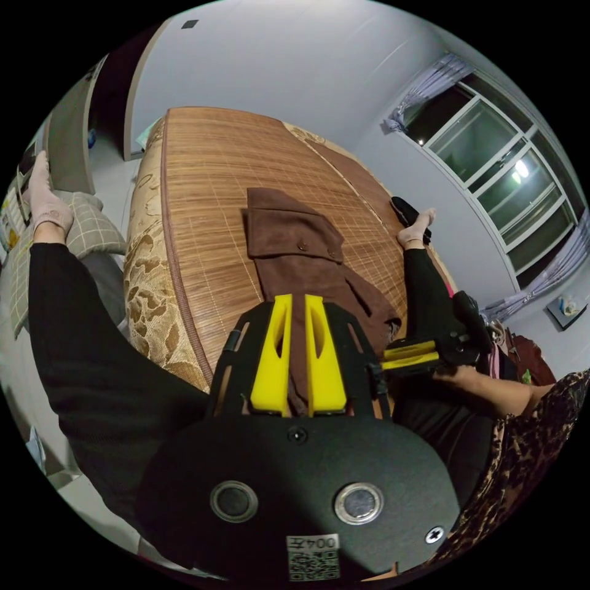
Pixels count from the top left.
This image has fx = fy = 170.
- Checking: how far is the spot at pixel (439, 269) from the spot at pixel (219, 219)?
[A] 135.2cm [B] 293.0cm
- A
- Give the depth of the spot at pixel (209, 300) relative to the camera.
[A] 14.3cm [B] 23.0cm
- B
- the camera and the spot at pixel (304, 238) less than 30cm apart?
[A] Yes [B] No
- B
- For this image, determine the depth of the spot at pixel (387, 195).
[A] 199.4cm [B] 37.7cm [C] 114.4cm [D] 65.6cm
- C
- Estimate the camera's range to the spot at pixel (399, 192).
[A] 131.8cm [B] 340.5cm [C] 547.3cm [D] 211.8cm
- A
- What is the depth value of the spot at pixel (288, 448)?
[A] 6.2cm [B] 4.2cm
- B
